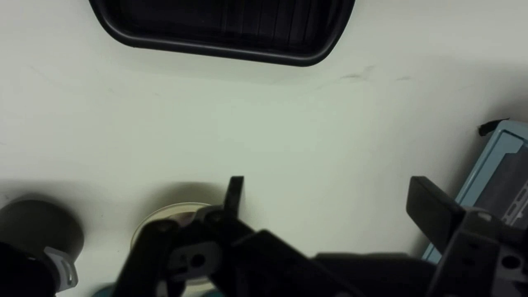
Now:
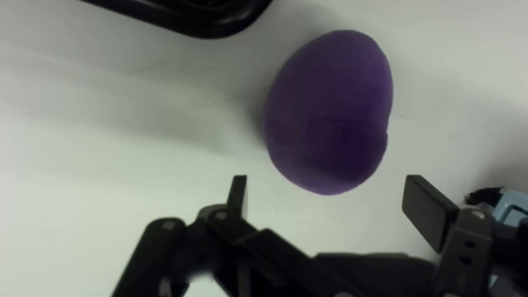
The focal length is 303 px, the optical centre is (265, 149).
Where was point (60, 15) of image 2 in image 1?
[245, 64]
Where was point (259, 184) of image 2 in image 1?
[336, 130]
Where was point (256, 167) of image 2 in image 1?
[334, 120]
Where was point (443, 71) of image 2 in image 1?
[448, 50]
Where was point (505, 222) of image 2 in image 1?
[498, 140]
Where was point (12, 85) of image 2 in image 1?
[228, 96]
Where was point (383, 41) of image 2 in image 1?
[403, 41]
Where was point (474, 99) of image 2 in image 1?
[475, 62]
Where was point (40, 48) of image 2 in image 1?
[237, 79]
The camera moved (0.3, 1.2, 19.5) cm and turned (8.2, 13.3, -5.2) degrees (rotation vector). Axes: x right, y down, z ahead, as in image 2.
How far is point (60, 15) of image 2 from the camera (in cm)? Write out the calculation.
Match in image 1: (245, 64)
Lens distortion: small
Without the rotation = (245, 64) rotated by (-8.2, -13.3, 5.2) degrees = (180, 102)
Parallax in x = 180 - 60 = 120 px
Pixels from centre = 180 - 265 = -85 px
Depth = (focal length × move right - pixels from centre × move ahead) / parallax = (303 × 0.3 - (-85) × 19.5) / 120 = (90.9 - (-1657.5)) / 120 = 1748.4 / 120 = 14.6 cm
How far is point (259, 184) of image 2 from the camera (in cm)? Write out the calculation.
Match in image 1: (336, 130)
Lens distortion: small
Without the rotation = (336, 130) rotated by (-8.2, -13.3, 5.2) degrees = (264, 177)
Parallax in y = 177 - 184 = -7 px, too small to triangulate
Depth by eye ≈ 21.6 cm
